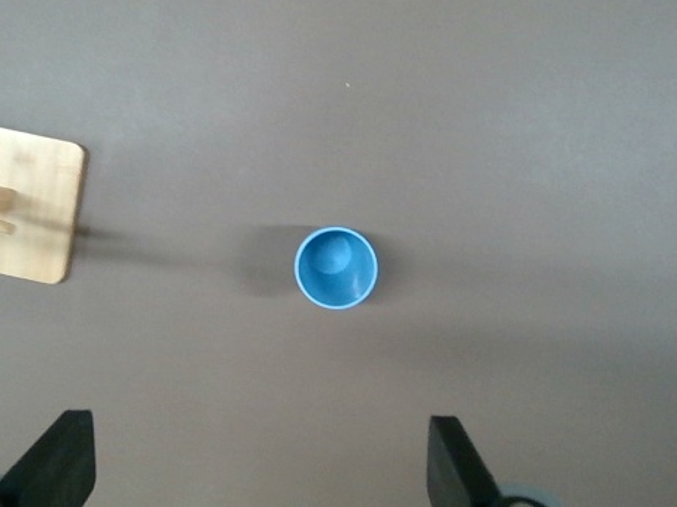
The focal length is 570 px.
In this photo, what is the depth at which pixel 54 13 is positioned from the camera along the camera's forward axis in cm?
58.5

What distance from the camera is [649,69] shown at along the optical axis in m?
0.650

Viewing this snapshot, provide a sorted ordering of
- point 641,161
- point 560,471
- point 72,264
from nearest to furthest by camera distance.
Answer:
point 72,264 → point 641,161 → point 560,471

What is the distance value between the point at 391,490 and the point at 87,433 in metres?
0.607

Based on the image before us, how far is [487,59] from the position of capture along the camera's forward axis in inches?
24.91

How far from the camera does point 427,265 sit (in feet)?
2.165

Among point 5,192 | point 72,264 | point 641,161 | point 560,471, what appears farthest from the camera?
point 560,471

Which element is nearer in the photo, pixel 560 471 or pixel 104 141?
pixel 104 141

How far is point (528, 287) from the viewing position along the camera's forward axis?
673 mm

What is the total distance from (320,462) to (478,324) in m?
0.247

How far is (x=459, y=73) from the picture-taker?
24.90 inches

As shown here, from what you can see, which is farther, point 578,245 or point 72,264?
point 578,245

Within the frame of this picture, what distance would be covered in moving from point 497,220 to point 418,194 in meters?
0.096

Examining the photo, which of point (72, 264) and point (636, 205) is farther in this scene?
point (636, 205)

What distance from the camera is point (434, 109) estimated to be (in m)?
0.635

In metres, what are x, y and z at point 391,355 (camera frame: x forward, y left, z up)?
(0.671, -0.061, -0.118)

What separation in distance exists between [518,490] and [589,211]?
0.339 metres

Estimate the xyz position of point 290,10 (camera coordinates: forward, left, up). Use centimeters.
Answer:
(60.7, 5.2, 26.5)

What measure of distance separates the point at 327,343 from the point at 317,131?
0.243 metres

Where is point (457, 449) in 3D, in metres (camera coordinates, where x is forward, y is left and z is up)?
(0.134, -0.027, -0.045)

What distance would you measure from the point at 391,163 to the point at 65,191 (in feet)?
1.198

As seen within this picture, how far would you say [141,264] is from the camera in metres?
0.631

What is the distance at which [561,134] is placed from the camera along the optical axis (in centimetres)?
65.2
